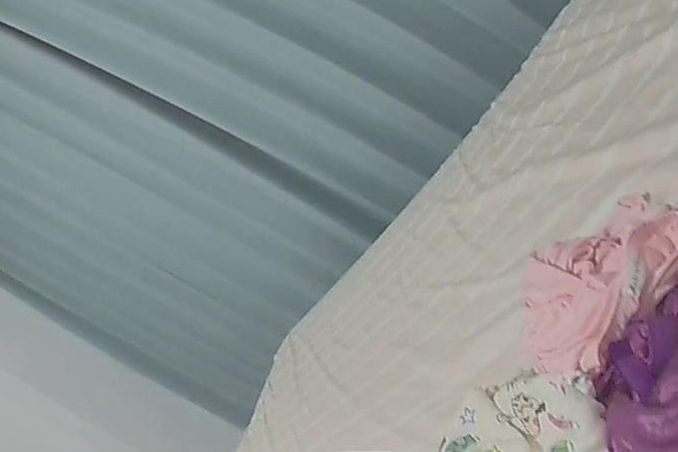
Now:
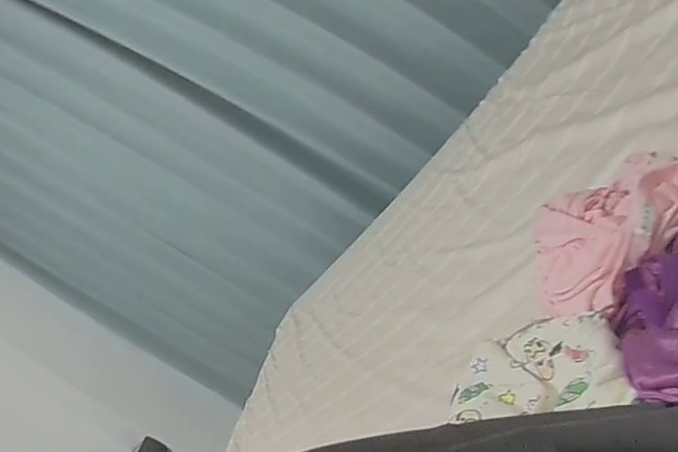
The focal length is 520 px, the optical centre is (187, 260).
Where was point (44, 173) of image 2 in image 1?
[40, 201]
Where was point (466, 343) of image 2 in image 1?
[456, 387]
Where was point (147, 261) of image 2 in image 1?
[145, 288]
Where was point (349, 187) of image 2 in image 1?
[344, 212]
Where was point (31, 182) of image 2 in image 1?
[28, 210]
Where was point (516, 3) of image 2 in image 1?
[510, 24]
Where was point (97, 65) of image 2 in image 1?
[89, 95]
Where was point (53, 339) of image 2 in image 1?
[54, 365]
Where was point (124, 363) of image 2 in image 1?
[124, 388]
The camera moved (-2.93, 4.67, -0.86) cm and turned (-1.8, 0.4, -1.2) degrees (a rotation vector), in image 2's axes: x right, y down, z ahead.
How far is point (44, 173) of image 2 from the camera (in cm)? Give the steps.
In image 1: (40, 201)
Lens distortion: small
Without the rotation = (40, 201) rotated by (1.8, -0.4, 1.2) degrees = (37, 181)
Disparity in y = 181 - 173 = 8 px, too small to triangulate
Depth by eye ≈ 248.4 cm
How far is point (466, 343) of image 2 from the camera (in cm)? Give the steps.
In image 1: (456, 387)
Lens distortion: too large to triangulate
Depth by eye ≈ 67.6 cm
